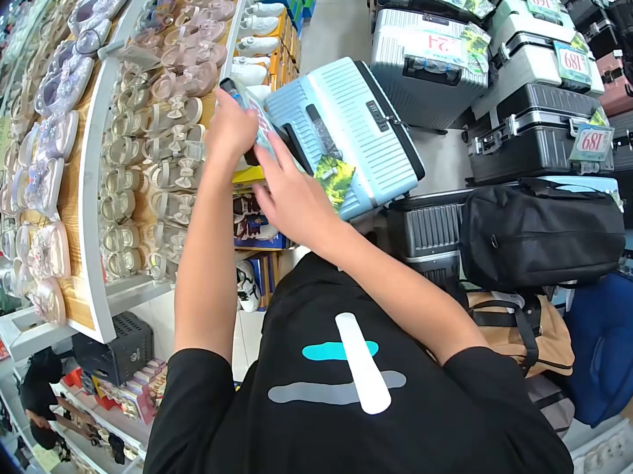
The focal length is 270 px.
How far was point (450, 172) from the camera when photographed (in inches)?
48.47

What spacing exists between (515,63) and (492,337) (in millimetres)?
936

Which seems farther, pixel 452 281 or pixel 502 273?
pixel 452 281

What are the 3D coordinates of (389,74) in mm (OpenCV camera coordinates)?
(221, -536, 743)

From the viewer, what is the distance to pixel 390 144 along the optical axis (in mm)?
650

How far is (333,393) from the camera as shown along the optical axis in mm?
249

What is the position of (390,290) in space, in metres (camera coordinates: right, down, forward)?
(0.090, 0.067, 0.320)

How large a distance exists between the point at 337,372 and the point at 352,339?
0.238ft

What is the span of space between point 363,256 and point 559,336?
0.587 metres

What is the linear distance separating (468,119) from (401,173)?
2.789 feet

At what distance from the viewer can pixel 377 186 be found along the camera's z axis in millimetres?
671

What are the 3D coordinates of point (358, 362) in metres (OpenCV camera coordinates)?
(0.047, 0.156, 0.304)

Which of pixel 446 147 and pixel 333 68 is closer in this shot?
pixel 333 68

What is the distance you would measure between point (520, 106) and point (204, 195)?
3.058 ft

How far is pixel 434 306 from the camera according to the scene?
307 mm

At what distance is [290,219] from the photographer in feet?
1.105

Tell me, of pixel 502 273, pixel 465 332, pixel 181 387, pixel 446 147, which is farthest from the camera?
pixel 446 147

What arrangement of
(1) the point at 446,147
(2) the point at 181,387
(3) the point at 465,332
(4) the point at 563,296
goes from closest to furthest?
1. (2) the point at 181,387
2. (3) the point at 465,332
3. (4) the point at 563,296
4. (1) the point at 446,147

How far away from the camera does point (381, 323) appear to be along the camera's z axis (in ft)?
1.228

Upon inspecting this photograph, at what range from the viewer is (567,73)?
474 mm

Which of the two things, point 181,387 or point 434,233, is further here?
point 434,233

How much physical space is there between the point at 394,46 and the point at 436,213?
0.538 metres

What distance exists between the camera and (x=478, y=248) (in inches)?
22.02
